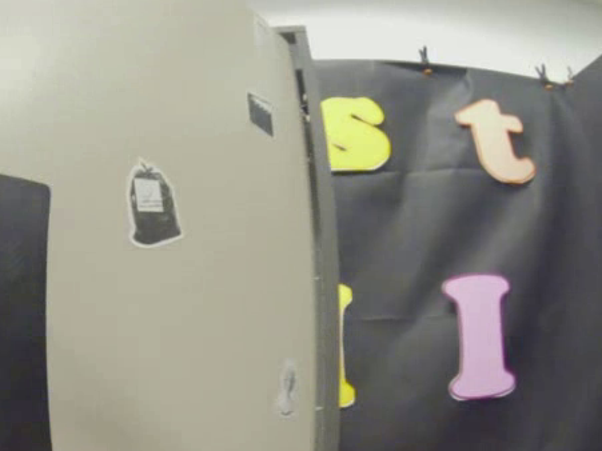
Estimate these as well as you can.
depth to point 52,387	14.8 centimetres
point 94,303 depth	18.3 centimetres
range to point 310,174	44.1 centimetres
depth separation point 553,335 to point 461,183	15.8 centimetres
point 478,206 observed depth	93.9 centimetres
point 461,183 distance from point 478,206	7.1 centimetres
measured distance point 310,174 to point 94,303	29.7 centimetres
